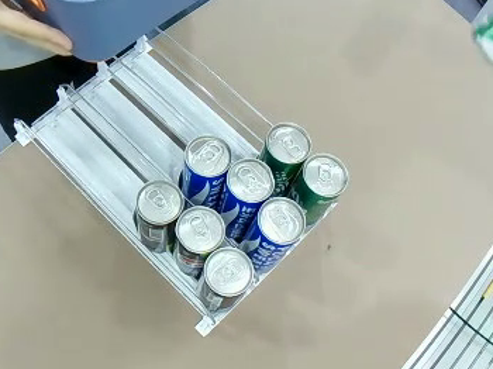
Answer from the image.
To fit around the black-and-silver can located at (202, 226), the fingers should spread 5 centimetres.
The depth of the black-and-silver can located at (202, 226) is 53 centimetres.
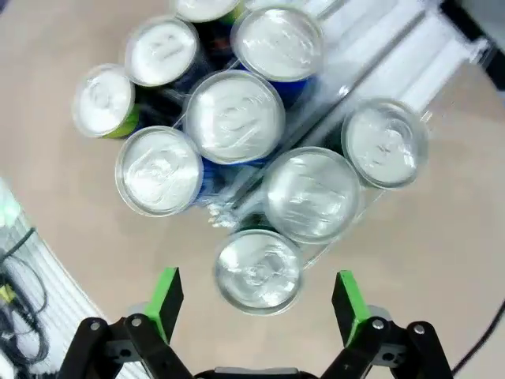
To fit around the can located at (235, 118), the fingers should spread 5 centimetres.
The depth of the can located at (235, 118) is 15 centimetres.
